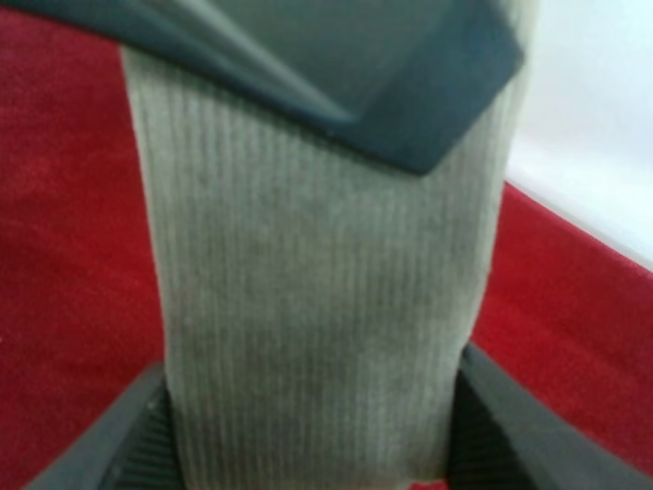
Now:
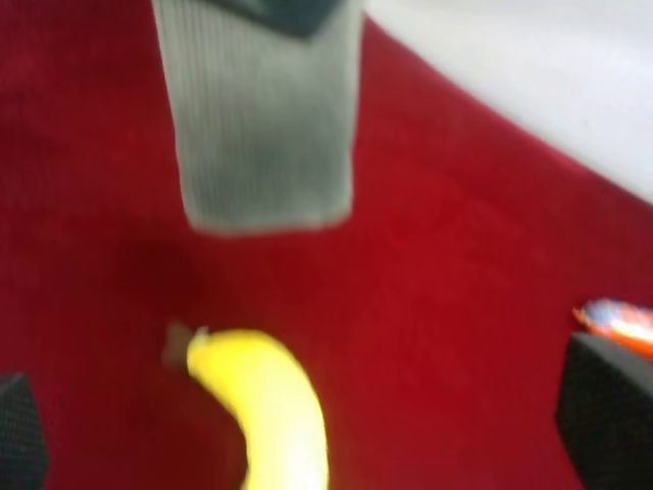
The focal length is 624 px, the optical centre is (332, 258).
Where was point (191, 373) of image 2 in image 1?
out of view
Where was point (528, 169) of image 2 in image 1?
[628, 299]
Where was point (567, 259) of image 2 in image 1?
out of view
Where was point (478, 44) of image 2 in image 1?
[559, 152]
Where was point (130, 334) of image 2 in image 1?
out of view
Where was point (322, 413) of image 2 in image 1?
out of view
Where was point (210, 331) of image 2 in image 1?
out of view
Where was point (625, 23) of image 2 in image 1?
out of view
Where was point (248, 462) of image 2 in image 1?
out of view
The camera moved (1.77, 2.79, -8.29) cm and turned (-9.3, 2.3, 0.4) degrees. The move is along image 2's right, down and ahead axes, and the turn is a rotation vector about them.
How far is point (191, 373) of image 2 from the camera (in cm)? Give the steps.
In image 1: out of view, so can't triangulate
Depth by eye ≈ 39.9 cm
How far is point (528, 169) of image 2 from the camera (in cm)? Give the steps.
In image 1: (628, 299)
Lens distortion: small
Without the rotation = (628, 299) rotated by (9.3, -2.3, -0.4) degrees = (599, 196)
Parallax in x = 599 - 528 = 71 px
Pixels from centre = 599 - 332 = 267 px
Depth = (focal length · move right - pixels from centre · move ahead) / parallax = (624 · 1.77 - 267 · (-8.29)) / 71 = (1104.48 - (-2213.43)) / 71 = 3317.91 / 71 = 46.7 cm
